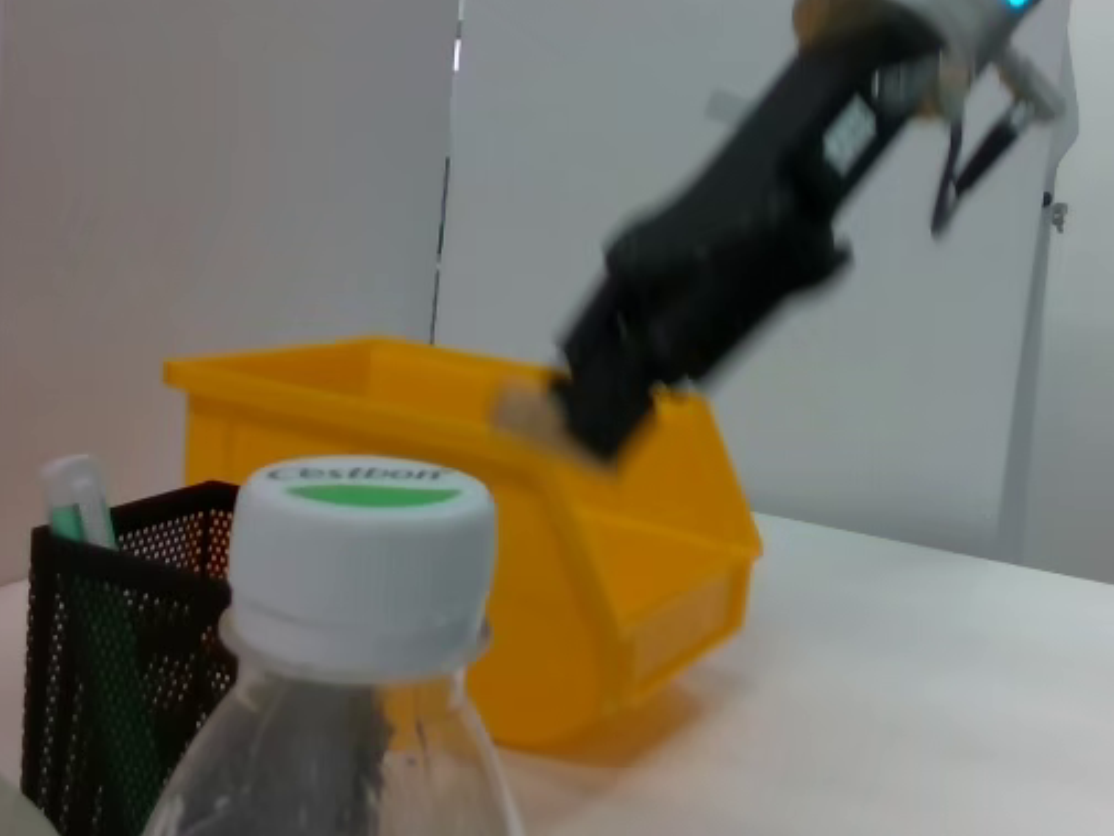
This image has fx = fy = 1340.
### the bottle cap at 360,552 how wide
1.2 inches.

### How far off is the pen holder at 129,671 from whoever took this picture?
13.6 inches.

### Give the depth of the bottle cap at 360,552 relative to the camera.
5.9 inches.

